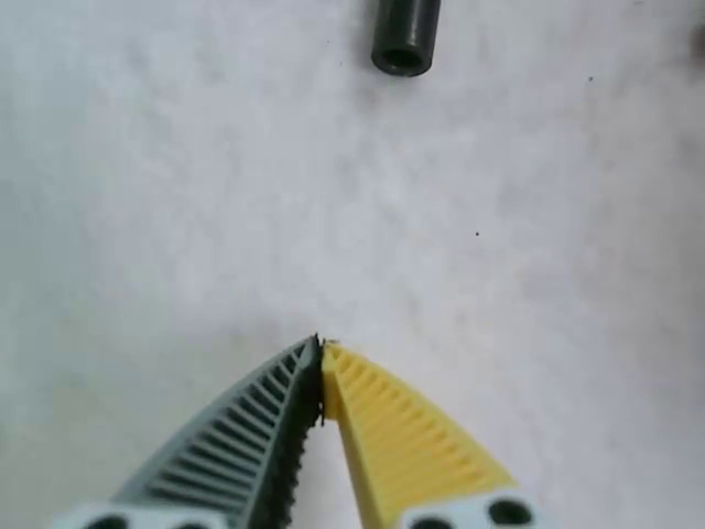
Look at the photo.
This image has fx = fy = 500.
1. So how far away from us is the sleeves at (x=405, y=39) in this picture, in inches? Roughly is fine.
6 inches
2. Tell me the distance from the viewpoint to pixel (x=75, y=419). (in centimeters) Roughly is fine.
15 centimeters
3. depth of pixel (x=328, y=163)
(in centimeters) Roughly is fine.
16 centimeters
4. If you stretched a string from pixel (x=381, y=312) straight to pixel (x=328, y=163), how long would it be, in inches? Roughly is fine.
2 inches
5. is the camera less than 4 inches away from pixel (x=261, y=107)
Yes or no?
no
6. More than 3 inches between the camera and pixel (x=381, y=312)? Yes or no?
yes
